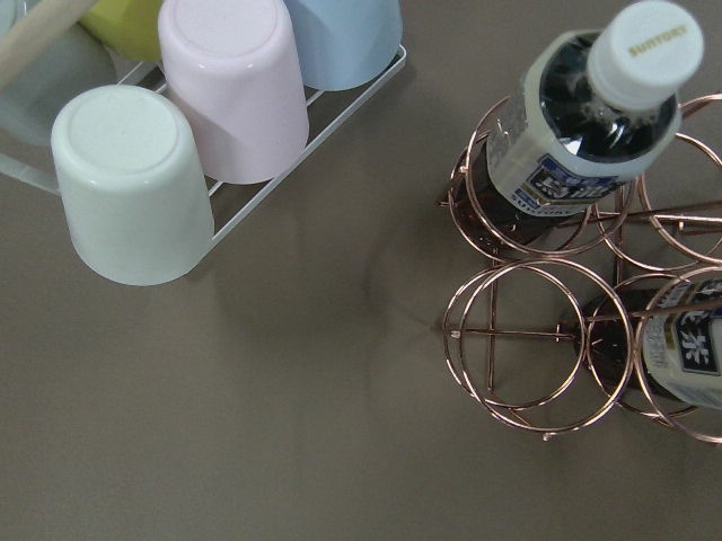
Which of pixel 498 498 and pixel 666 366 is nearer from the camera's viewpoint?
pixel 666 366

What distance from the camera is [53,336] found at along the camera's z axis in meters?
0.375

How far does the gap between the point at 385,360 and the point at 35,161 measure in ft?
0.962

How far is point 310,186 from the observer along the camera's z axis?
384 millimetres

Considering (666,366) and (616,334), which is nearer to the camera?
(666,366)

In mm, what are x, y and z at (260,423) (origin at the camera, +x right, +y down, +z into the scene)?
(-72, 106, 372)

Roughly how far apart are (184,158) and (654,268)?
1.074ft

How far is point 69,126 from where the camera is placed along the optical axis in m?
0.219

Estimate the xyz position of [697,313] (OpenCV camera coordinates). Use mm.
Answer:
(169, 20, 264)

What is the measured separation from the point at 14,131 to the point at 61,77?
4.4 centimetres

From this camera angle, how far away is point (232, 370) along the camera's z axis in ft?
1.229

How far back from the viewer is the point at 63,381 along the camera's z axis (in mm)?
373

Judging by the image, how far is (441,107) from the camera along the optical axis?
0.388 metres

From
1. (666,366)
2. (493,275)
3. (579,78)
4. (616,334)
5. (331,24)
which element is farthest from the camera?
(493,275)

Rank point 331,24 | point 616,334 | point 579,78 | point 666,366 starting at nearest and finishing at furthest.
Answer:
point 579,78
point 331,24
point 666,366
point 616,334

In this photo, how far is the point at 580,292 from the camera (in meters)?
0.380

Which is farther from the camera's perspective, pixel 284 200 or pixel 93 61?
pixel 284 200

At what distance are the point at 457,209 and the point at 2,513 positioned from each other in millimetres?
382

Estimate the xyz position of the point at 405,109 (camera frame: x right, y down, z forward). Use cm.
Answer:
(3.2, -12.1, 38.8)

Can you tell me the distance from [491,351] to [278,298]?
158 mm

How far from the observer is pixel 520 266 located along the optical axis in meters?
0.367

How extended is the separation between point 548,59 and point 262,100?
12.8 cm

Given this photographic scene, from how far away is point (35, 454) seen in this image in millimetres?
370
